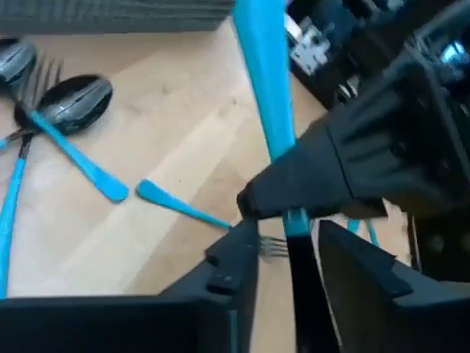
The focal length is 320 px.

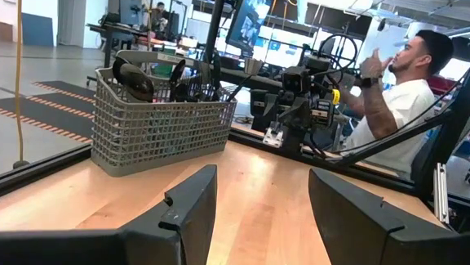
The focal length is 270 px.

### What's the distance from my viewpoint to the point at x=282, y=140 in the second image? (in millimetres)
759 millimeters

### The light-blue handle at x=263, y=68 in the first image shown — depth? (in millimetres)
98 millimeters

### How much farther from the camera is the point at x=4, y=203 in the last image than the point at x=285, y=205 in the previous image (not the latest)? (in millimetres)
218 millimeters

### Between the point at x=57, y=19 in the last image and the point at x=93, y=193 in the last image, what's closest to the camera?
the point at x=93, y=193 in the last image

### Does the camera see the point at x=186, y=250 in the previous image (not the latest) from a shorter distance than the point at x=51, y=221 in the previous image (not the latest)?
no

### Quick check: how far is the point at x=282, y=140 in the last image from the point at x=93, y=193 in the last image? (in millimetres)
511 millimeters

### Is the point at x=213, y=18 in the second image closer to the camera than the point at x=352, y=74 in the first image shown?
no

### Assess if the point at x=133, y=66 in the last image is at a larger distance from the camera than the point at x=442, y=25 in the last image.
no

